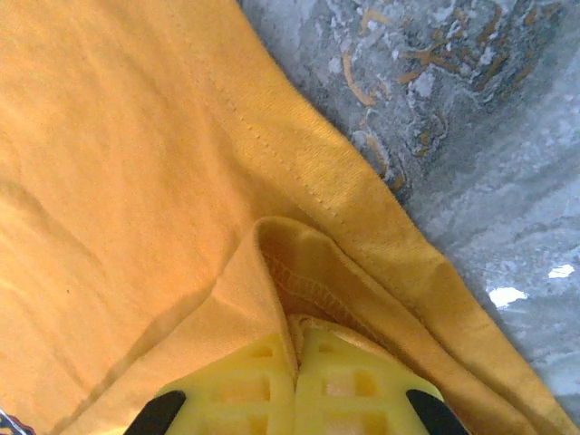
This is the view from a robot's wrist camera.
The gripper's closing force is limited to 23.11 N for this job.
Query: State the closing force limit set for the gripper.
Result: The gripper's closing force is limited to 23.11 N.
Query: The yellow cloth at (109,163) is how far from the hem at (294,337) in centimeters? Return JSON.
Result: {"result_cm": 8.6}
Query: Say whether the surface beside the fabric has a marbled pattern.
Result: Yes
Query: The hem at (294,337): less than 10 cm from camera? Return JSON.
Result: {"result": true}
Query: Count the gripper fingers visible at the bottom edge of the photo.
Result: Two
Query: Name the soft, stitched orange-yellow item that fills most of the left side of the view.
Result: A piece of fabric, possibly a garment
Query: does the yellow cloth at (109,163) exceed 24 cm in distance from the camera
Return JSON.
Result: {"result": false}
